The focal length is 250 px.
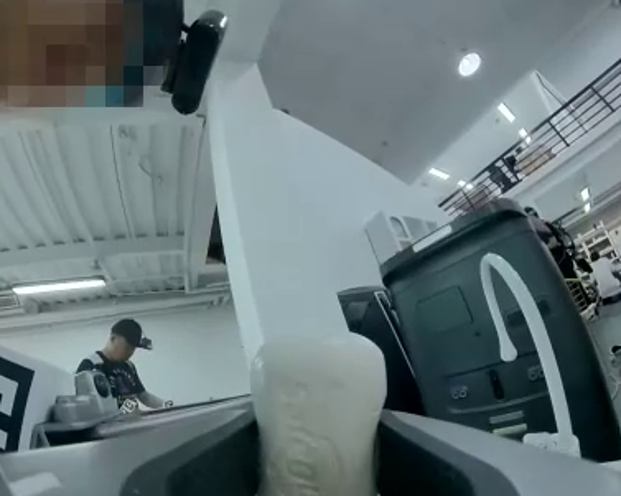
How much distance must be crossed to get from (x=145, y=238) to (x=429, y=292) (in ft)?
9.777

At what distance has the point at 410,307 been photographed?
0.749m

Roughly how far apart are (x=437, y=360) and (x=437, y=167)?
6392 millimetres

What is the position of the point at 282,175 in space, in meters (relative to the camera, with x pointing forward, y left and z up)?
(0.829, 0.093, 0.241)

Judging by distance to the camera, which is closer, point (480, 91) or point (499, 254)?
point (499, 254)

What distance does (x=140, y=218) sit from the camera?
7.713 feet

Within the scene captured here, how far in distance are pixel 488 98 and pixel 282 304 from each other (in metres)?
6.309

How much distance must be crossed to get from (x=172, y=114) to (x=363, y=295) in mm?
1606

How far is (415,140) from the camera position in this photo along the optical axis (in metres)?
5.460

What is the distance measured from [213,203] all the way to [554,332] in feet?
7.724

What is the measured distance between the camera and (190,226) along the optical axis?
2.357 meters

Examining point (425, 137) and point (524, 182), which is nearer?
point (524, 182)

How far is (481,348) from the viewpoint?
1.789 feet

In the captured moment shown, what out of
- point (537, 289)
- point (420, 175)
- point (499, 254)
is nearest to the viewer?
point (537, 289)

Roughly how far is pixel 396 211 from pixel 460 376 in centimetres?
211.4

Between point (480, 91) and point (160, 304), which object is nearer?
point (160, 304)

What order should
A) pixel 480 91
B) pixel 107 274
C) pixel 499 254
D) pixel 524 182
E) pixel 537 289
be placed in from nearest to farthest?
pixel 537 289, pixel 499 254, pixel 107 274, pixel 524 182, pixel 480 91

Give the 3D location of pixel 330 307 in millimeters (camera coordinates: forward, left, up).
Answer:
(637, -51, -155)

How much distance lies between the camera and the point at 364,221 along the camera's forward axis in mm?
2227

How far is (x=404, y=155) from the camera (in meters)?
5.870

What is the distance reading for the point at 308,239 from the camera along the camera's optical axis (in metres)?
0.732

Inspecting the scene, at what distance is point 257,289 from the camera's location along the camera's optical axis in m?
0.579

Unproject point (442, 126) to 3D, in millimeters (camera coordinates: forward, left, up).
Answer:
(5068, -2896, 2847)
